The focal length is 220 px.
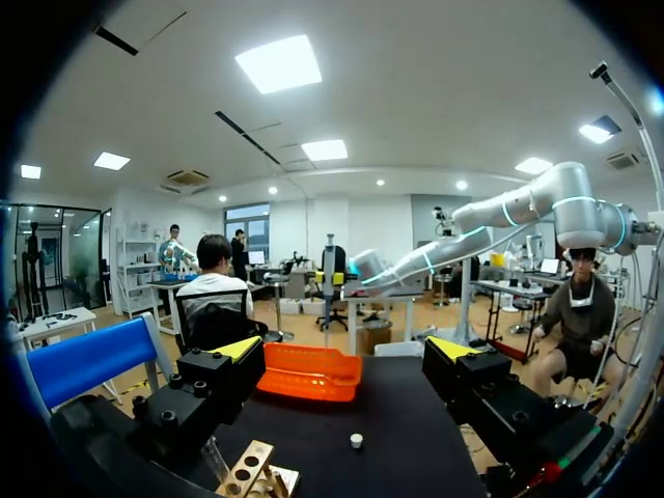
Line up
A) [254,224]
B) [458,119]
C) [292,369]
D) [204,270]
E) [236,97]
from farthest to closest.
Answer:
[254,224] → [458,119] → [236,97] → [204,270] → [292,369]

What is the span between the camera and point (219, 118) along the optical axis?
1.786 m

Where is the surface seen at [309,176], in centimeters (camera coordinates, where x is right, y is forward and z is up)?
(-62.0, 392.4, 155.6)

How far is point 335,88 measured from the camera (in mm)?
1624

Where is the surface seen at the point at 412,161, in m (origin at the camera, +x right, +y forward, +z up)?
(1.222, 3.455, 1.718)

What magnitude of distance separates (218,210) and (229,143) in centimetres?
407.2

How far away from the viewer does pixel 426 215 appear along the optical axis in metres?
5.217

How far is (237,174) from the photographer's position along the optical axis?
3608 mm

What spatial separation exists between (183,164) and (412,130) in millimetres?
3483

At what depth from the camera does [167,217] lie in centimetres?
378.3

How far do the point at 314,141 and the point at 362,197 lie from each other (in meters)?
2.751

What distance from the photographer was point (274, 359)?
61.2 cm

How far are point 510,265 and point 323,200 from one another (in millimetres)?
4465

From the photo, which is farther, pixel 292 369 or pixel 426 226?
pixel 426 226

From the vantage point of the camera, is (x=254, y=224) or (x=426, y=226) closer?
(x=426, y=226)

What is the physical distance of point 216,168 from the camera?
311.4 cm

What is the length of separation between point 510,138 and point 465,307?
2.420 metres

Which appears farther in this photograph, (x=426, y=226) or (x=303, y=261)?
(x=426, y=226)

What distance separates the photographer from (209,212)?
5409mm

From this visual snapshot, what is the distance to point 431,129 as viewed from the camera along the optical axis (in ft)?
7.577

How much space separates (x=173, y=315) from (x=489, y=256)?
21.804 feet

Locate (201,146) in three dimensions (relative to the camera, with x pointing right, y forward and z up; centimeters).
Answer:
(-193.3, 227.7, 154.7)

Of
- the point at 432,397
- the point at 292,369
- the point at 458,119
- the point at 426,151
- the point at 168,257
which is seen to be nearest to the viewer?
the point at 432,397
